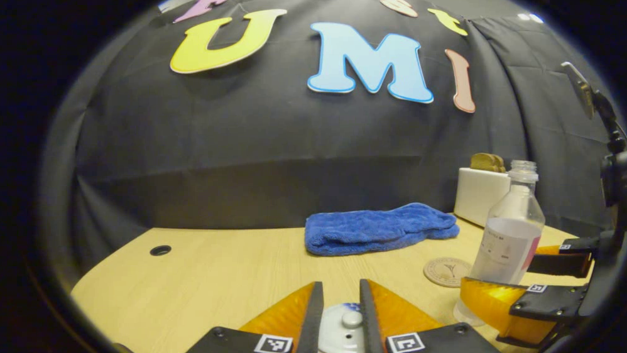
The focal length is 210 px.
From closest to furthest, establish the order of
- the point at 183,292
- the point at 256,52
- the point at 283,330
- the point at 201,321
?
the point at 283,330, the point at 201,321, the point at 183,292, the point at 256,52

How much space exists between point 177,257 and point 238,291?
0.716ft

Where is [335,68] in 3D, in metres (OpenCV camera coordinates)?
(0.051, -0.356, 0.501)

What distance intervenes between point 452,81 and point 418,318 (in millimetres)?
808

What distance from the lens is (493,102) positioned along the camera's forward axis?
547mm

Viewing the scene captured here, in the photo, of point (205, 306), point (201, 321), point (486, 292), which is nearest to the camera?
point (486, 292)

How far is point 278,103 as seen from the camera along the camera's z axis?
501 millimetres

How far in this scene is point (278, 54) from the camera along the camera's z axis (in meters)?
0.484

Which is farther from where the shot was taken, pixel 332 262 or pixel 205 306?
pixel 332 262

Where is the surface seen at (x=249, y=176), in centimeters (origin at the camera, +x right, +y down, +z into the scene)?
(-17.2, -0.3, 51.7)

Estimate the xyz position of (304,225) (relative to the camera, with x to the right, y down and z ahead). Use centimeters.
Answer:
(-2.8, 16.0, 55.9)

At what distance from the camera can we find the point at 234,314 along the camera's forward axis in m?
0.198

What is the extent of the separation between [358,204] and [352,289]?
1.058 feet

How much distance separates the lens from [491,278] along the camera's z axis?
0.110 m

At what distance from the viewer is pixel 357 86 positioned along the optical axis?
51.1 cm

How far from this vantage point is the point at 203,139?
49.0 cm

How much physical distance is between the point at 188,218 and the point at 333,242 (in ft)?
1.472

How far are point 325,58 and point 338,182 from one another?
16.48 inches

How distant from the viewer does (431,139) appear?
545mm

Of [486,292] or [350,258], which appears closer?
[486,292]

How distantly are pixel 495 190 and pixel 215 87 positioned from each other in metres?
0.830

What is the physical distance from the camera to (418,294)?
0.218 metres
